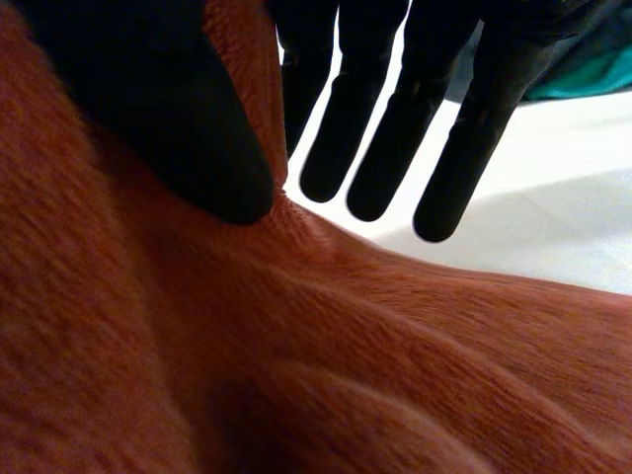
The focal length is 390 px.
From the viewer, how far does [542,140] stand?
1.070 ft

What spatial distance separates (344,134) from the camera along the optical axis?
6.13 inches

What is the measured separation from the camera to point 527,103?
40.2 centimetres

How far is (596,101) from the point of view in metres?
0.364

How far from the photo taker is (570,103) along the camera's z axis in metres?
0.376

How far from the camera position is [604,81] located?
1.246 feet

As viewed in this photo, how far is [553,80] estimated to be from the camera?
1.266 ft

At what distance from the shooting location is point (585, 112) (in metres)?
0.351

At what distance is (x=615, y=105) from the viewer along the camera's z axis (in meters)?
0.348
